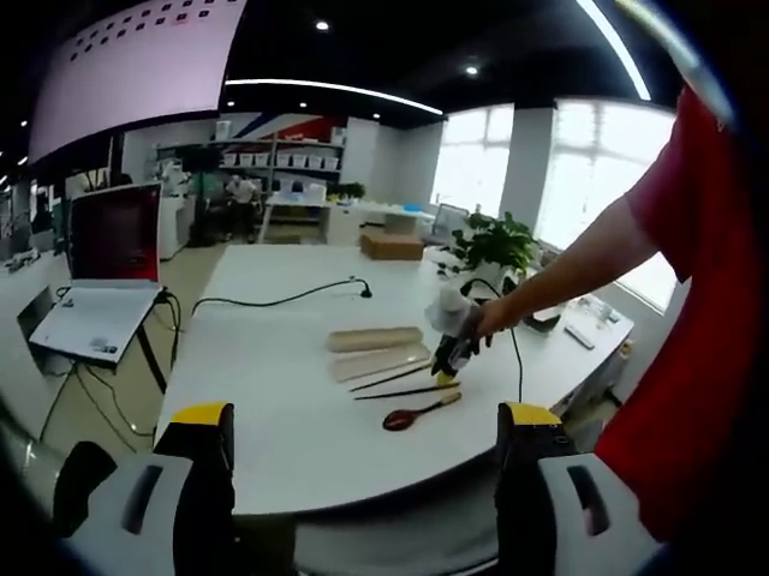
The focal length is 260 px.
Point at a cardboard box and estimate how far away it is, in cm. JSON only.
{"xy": [377, 245], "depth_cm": 119.8}
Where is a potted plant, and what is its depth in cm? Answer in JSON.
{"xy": [495, 246], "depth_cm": 107.4}
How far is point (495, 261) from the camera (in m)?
1.075
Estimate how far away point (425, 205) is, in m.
5.106
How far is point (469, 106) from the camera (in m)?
3.493
